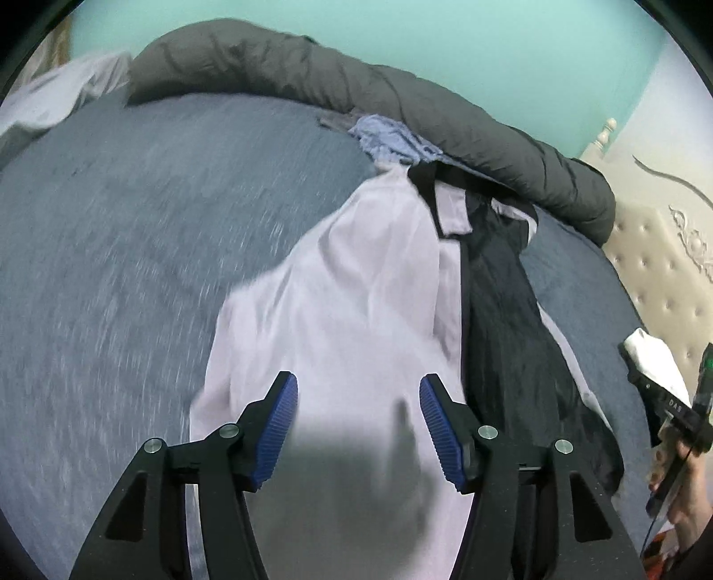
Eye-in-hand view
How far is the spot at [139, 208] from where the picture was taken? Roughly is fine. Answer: Somewhere near 0.24 m.
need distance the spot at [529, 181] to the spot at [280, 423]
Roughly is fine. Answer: It's about 0.91 m.
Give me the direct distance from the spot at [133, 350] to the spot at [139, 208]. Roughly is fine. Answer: Around 0.18 m.
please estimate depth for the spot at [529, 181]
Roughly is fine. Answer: Looks like 0.67 m.
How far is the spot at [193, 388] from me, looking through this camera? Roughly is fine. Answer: The depth is 0.17 m.
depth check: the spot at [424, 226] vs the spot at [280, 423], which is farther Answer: The spot at [424, 226], it's more distant.
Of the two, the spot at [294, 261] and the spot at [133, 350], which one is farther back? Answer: The spot at [294, 261], by depth.
